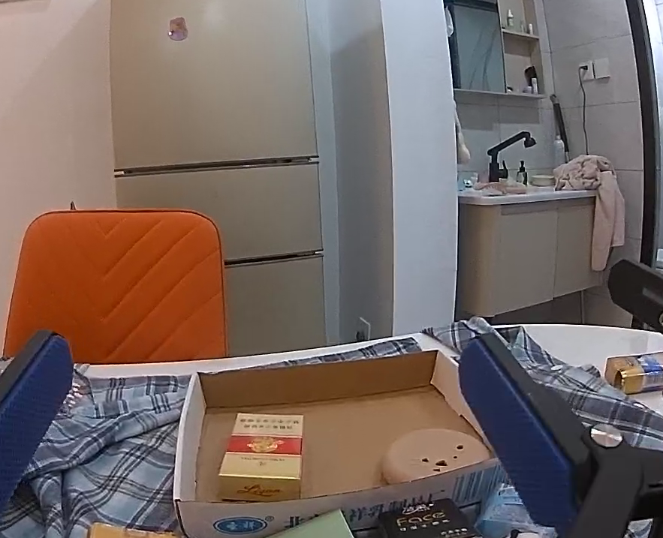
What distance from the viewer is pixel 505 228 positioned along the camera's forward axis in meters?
1.510

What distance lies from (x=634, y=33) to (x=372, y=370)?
2.015 m

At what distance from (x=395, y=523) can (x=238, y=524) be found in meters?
0.093

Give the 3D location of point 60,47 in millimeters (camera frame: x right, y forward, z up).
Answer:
(-943, 1279, 763)

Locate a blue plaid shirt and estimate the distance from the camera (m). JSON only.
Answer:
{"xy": [114, 458], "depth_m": 0.328}

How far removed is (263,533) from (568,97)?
2.323 meters

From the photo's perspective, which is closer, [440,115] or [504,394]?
[504,394]

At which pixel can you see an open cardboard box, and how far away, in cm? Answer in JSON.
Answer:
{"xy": [324, 374], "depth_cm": 43.5}

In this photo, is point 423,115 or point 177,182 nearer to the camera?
point 177,182

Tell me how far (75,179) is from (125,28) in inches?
26.61

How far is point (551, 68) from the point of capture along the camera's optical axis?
200.6cm

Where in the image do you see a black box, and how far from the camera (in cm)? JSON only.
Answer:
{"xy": [429, 524], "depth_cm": 23.2}

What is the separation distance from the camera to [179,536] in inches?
9.26

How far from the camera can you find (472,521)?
0.268 meters

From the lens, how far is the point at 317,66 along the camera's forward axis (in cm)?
165.2

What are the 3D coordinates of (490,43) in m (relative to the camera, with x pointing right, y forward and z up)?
(0.761, 1.836, 0.983)

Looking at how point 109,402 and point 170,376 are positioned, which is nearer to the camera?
point 109,402

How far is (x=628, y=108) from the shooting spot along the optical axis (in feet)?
5.420

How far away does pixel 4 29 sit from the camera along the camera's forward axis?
118.2cm

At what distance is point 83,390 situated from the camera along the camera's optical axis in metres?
0.427

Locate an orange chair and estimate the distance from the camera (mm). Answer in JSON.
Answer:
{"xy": [122, 285], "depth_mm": 585}
